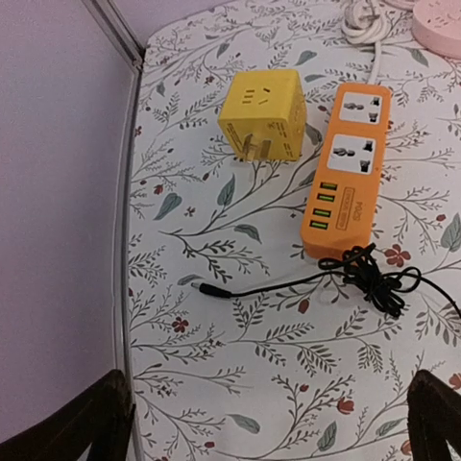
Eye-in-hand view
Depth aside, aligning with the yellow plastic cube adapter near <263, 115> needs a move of 0 centimeters left and 6 centimeters up.
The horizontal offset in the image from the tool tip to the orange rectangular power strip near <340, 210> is 5 centimeters right.
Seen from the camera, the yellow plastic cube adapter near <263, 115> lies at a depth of 24 centimeters.
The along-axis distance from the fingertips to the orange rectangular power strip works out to 15 centimeters.
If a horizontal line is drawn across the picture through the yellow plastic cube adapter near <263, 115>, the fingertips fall below it.
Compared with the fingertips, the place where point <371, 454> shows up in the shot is lower.
